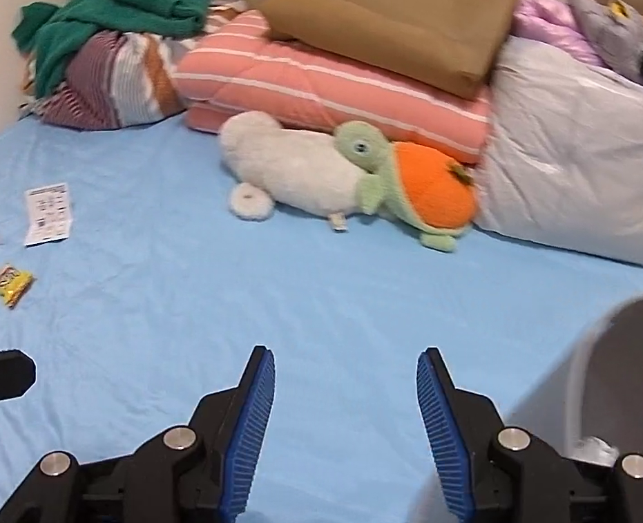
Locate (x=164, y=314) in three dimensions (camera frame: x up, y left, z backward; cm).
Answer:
(-6.9, 20.4, -52.6)

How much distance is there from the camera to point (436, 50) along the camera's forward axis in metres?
0.584

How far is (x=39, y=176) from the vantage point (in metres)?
0.753

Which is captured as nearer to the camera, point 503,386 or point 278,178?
point 503,386

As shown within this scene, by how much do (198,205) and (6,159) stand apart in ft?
1.947

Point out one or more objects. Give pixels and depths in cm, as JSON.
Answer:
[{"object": "yellow wrapper", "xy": [12, 284], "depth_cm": 52.0}]

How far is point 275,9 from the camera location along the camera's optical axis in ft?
2.200

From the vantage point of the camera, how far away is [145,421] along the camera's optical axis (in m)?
0.421

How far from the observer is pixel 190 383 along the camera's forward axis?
46.0 centimetres

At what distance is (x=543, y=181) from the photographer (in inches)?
22.86

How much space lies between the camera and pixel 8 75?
88.4cm

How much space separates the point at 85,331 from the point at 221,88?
0.492 m

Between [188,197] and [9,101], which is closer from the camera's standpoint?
[188,197]

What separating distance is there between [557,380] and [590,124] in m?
0.517

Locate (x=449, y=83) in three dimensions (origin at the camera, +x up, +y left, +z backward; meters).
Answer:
(0.283, -0.201, -0.612)

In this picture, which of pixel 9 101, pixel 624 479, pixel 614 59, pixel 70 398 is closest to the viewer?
pixel 624 479

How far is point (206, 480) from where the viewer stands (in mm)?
72

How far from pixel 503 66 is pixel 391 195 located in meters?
0.293
